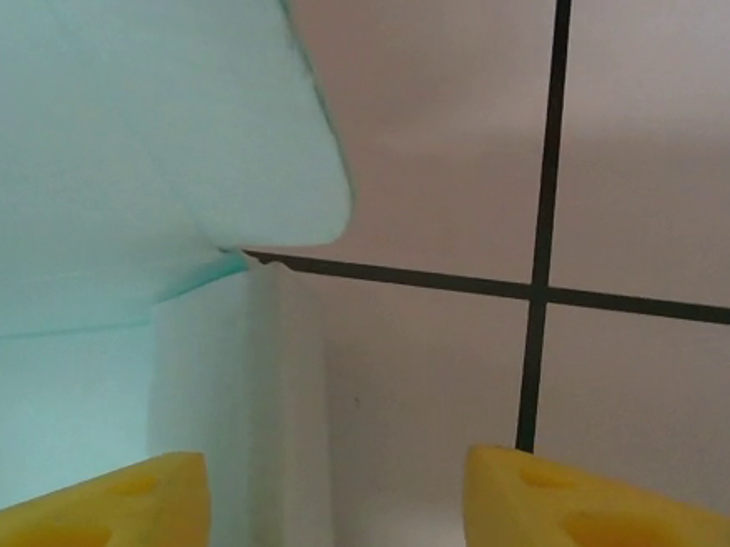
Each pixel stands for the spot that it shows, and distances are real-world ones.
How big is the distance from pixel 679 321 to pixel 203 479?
11.5 centimetres

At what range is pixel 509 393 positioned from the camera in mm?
156

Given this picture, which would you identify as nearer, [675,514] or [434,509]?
[675,514]

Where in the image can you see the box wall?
(230, 436)

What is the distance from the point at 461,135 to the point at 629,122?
0.137 ft

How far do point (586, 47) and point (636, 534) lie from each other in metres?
0.14

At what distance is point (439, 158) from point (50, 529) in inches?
5.11

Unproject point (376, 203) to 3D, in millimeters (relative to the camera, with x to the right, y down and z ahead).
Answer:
(3, -18, 172)

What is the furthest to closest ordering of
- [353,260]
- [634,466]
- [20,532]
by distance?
[353,260], [634,466], [20,532]

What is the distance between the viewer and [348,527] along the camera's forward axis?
0.15 metres

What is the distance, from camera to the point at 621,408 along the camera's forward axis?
152mm

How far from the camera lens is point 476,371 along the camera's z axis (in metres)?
0.16

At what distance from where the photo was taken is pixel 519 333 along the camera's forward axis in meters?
0.16

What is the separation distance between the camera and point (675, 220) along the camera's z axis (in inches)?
6.32

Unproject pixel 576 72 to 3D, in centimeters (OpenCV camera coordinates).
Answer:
(5.5, -5.3, 17.4)

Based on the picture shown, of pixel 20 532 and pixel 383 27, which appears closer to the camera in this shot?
pixel 20 532

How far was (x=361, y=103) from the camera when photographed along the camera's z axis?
0.18 meters

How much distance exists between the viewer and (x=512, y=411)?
155mm
